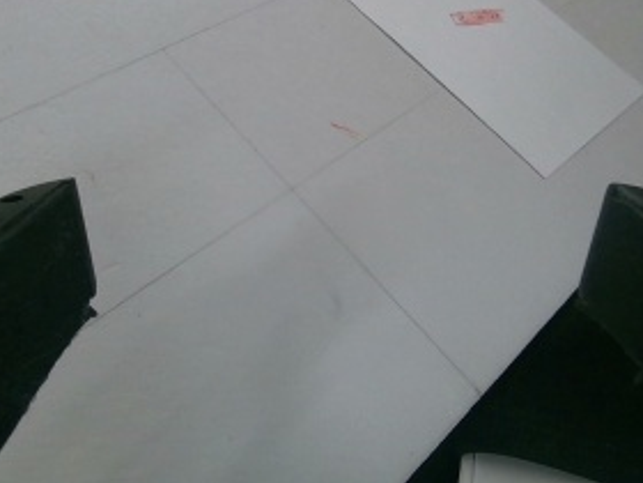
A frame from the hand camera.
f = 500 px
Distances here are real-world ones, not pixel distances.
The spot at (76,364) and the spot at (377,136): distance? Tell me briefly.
They're about 15 cm apart.
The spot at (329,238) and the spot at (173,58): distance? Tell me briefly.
They're about 11 cm apart.
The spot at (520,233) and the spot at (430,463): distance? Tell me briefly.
They're about 10 cm apart.
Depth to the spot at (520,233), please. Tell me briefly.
Roughly 22 cm from the viewpoint.
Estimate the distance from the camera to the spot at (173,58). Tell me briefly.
23 cm, roughly.
